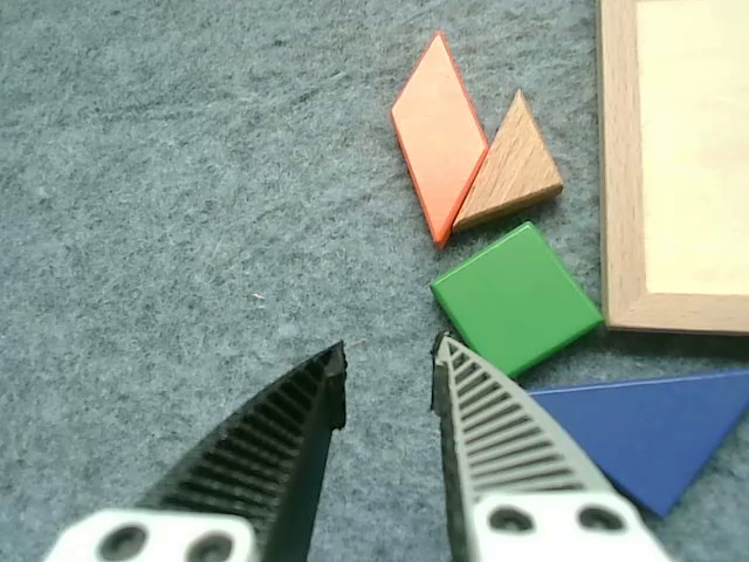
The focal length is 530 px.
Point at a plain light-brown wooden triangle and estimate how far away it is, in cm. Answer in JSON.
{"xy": [509, 176], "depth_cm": 15.8}
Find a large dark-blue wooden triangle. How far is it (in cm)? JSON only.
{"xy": [632, 427], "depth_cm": 13.5}
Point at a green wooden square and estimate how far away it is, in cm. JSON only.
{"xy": [515, 299], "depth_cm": 14.9}
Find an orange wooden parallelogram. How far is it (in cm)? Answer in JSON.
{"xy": [439, 134], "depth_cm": 16.6}
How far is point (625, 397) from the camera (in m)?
0.137
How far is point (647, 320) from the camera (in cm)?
14.1
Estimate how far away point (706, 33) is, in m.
0.161
